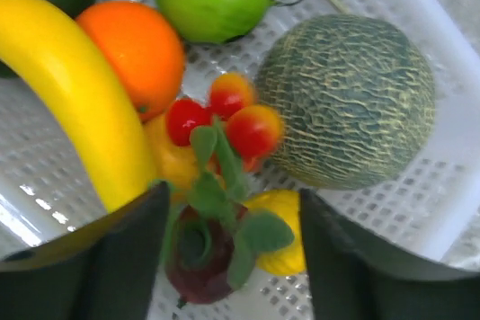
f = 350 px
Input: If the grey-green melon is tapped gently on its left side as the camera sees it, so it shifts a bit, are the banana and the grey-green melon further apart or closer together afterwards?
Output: Further apart
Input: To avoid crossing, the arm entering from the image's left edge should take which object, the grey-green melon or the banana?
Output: The banana
